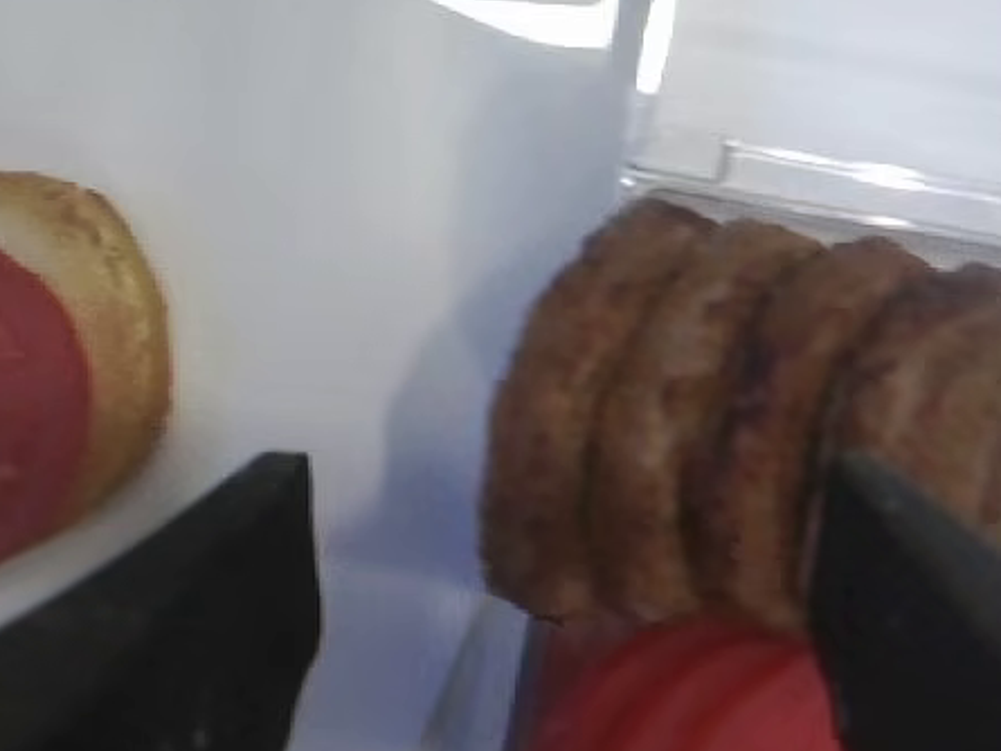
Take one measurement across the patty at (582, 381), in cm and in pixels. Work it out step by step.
Physical span ≈ 7.9 cm
Opposite edges: (513, 600), (640, 202)
Span in pixels = √((640 − 513)² + (600 − 202)²) = 418 px
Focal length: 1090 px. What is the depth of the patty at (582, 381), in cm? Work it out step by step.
Distance = focal length × physical span ÷ span in pixels = 1090 × 7.9 ÷ 418 = 20.6 cm
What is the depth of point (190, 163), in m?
0.27
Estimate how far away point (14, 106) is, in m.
0.27
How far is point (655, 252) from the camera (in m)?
0.21
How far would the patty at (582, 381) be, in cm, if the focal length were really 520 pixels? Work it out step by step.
Distance = focal length × physical span ÷ span in pixels = 520 × 7.9 ÷ 418 = 9.8 cm
